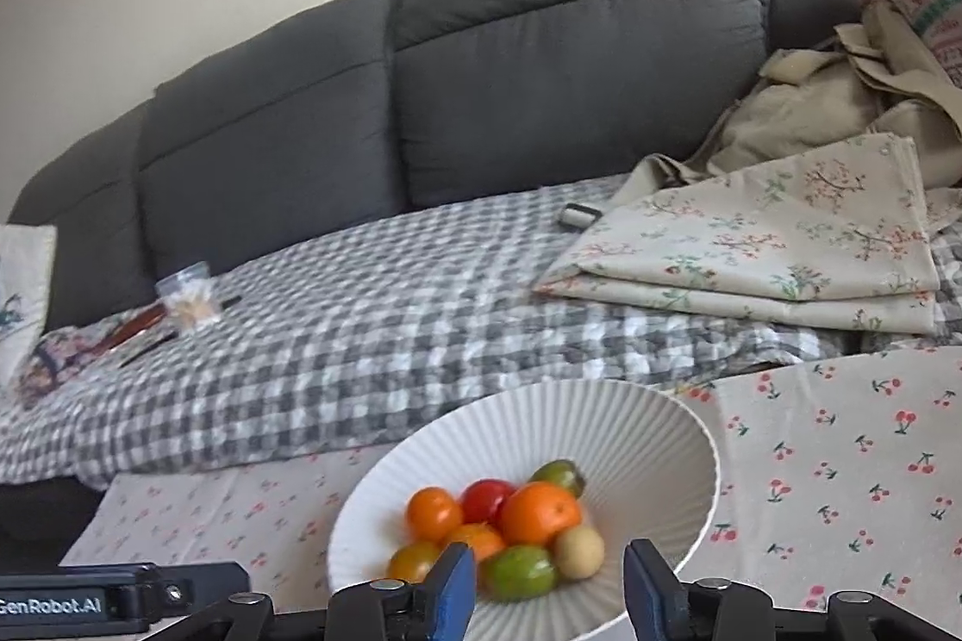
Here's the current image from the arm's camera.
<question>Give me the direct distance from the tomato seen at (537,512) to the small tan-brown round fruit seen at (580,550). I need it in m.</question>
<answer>0.034 m</answer>
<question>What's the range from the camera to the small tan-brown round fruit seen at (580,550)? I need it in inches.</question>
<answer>11.9 in</answer>
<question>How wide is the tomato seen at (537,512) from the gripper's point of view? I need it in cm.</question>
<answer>4.1 cm</answer>
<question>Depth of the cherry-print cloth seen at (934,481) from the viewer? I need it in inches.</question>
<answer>11.6 in</answer>
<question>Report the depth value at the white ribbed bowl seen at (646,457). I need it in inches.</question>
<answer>14.1 in</answer>
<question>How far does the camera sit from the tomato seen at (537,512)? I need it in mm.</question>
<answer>325 mm</answer>
